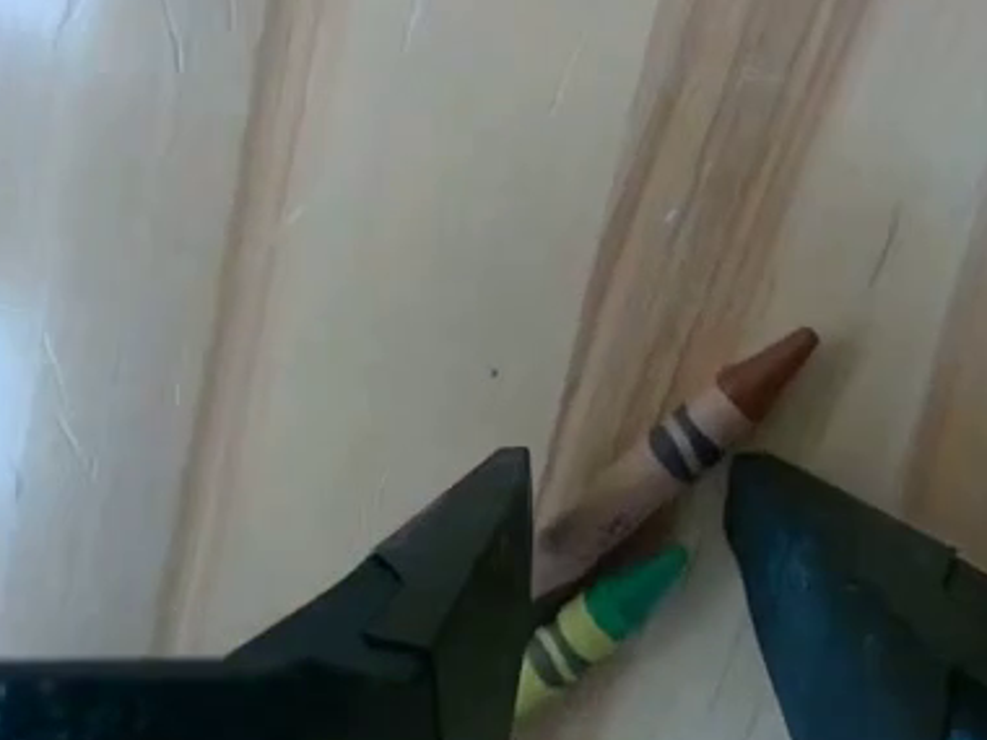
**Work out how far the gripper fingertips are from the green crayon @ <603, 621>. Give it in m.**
The fingertips are 0.017 m from the green crayon @ <603, 621>.

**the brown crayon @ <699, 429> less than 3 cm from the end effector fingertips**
yes

